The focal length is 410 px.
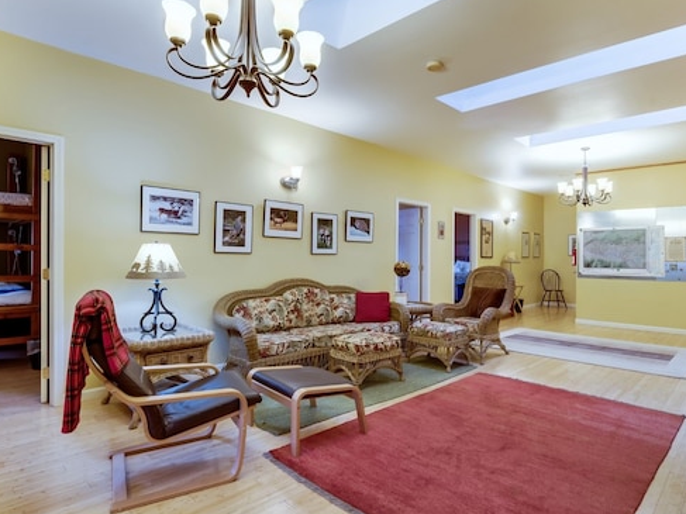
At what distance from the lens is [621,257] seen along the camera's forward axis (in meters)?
7.08

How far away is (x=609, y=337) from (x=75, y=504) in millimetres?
6933

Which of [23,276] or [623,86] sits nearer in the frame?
[623,86]

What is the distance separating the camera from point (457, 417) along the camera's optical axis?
319 cm

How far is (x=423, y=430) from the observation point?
2959 millimetres

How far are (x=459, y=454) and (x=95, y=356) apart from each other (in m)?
2.22

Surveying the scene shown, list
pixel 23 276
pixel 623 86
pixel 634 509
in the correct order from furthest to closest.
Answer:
pixel 23 276 → pixel 623 86 → pixel 634 509

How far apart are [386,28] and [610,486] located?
3235 millimetres

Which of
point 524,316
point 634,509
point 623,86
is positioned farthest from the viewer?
point 524,316

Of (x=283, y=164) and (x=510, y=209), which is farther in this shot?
(x=510, y=209)

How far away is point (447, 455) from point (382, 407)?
35.8 inches

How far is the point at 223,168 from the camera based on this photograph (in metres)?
4.47

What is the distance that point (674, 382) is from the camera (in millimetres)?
4004

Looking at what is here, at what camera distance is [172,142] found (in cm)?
411

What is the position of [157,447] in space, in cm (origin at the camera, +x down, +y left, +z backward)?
(116, 113, -257)

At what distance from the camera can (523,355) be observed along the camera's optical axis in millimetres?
5131

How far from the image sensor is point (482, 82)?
12.3 ft

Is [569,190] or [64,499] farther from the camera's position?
[569,190]

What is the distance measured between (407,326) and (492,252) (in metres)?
4.48

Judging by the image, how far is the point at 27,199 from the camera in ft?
15.2

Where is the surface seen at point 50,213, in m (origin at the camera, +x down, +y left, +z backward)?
(-0.36, 2.41, -3.52)

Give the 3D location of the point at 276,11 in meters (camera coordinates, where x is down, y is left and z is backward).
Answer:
(-1.30, 0.35, -2.19)

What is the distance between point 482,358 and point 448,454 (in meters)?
2.47
